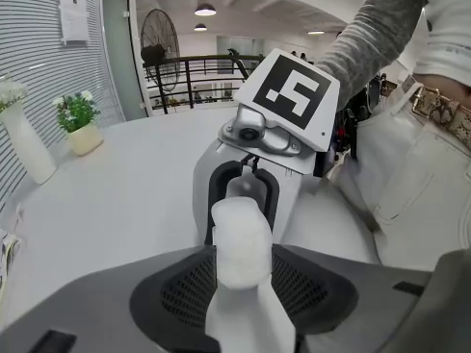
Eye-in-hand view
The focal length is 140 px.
Query: Determine whether the container @ <241, 245> is narrower than 0.02 m.
Result: nope
